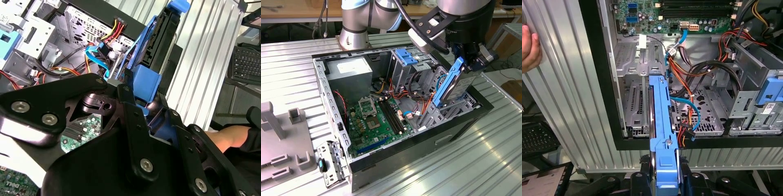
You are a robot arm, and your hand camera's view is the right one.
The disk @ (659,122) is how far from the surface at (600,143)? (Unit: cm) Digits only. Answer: 50.5
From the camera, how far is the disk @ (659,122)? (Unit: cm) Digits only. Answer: 16.4
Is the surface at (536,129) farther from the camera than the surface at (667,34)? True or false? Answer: true
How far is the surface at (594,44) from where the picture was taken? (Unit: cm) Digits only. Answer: 19.9
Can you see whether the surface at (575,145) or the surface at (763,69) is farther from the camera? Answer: surface at (575,145)
